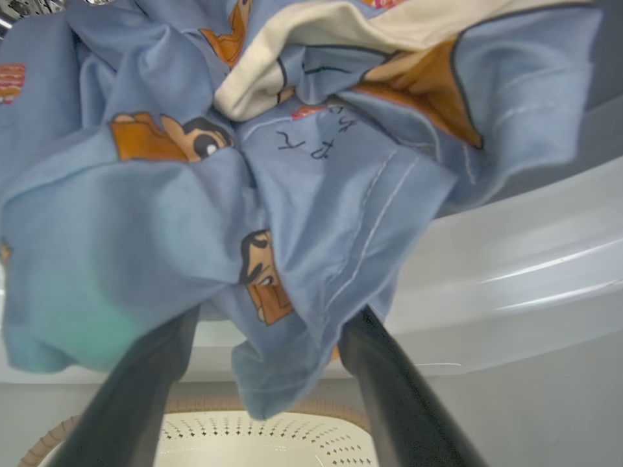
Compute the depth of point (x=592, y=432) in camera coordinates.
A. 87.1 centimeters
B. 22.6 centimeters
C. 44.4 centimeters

C

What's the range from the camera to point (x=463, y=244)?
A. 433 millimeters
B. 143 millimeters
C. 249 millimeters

B

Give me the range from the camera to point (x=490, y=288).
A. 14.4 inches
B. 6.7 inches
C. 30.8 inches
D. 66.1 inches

B

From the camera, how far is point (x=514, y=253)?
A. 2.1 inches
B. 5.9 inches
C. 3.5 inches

B

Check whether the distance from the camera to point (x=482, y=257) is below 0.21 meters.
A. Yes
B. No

A

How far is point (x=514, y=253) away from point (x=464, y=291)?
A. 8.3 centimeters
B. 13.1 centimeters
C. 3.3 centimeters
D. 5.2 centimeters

C

